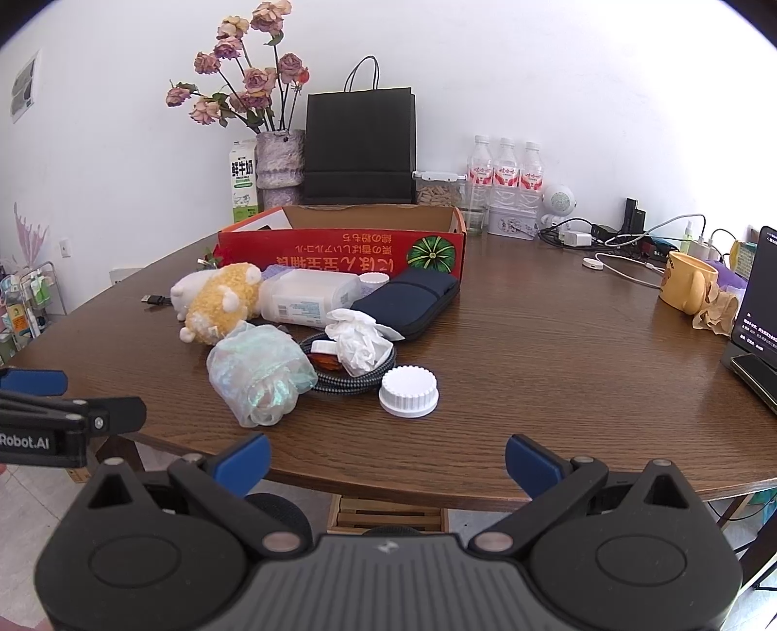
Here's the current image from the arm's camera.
Prompt: If a wiper moved leftward across the whole photo, which would it pass later, the yellow-and-white plush toy at [228, 299] or the navy pouch at [408, 303]?
Response: The yellow-and-white plush toy.

Prompt: If this photo were flipped top-to-bottom, on which side would the iridescent plastic bag at [260, 371] appear, left or right?
Response: Left.

Prompt: Which is nearer the left edge of the frame, the yellow-and-white plush toy at [228, 299] or the white cap at [408, 389]?
Response: The yellow-and-white plush toy.

Prompt: The iridescent plastic bag at [260, 371] never gets reached by a sideways scan starting at the image centre if the scan goes which way, right or left?
Response: Right.

